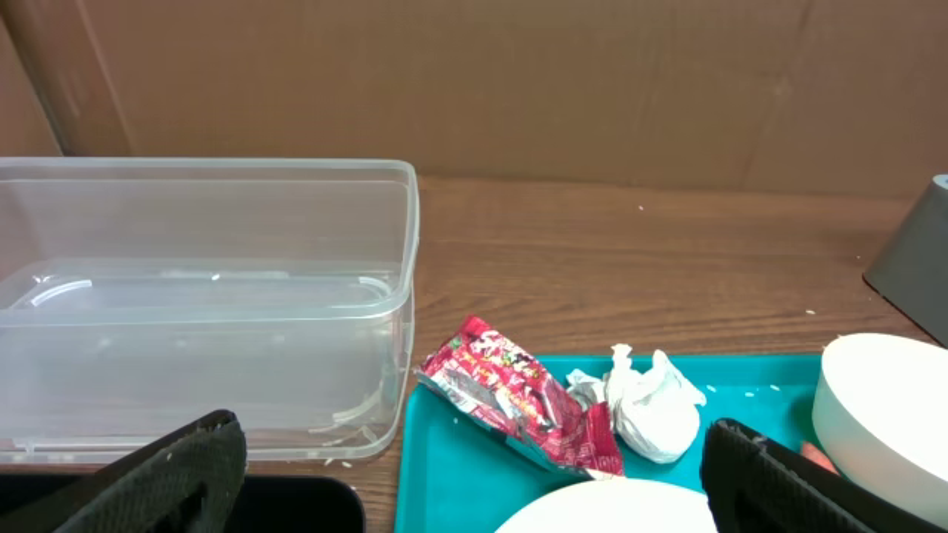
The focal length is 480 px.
If x were measured leftward from the right edge, which of the tissue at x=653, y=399 and the image centre would have the higher x, the object or the centre? Format: JSON Answer: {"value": "the centre"}
For a viewer looking at a mirror reflection of this photo, which item sits on the right-hand side, the tissue or the red wrapper? Format: JSON Answer: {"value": "the red wrapper"}
